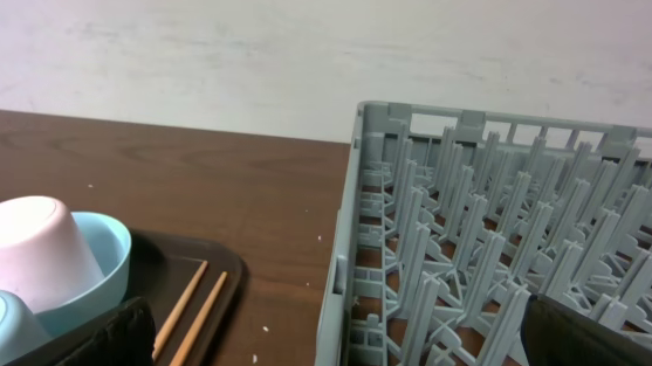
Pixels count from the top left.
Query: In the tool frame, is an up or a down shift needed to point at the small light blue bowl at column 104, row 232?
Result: down
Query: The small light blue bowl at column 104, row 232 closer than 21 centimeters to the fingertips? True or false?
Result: false
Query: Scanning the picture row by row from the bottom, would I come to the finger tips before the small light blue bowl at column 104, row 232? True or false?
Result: true
